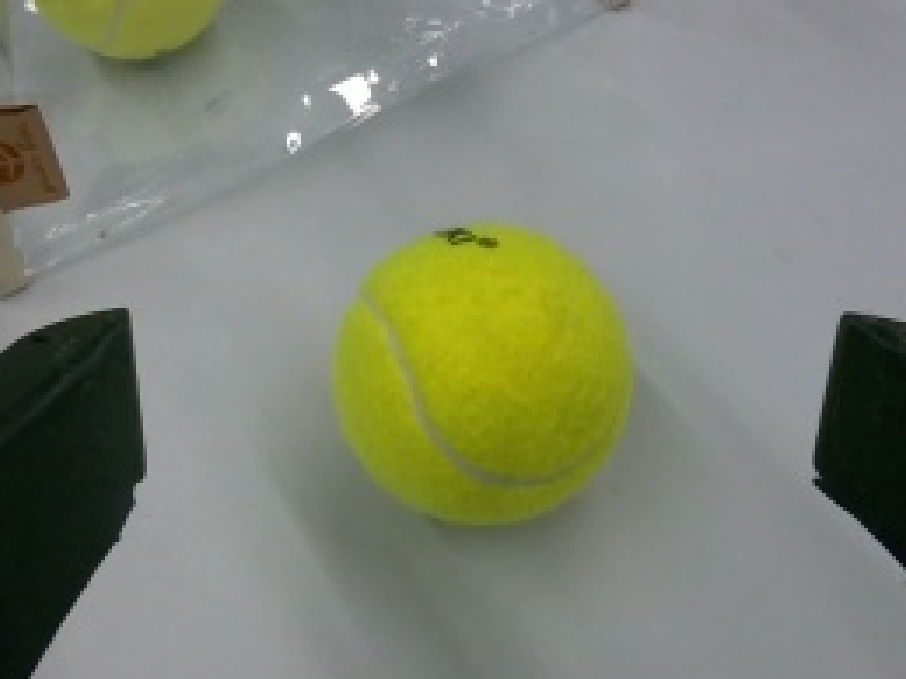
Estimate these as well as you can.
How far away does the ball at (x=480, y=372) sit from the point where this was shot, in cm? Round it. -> That's 14cm.
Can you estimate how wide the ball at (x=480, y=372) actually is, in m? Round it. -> 0.06m or so.
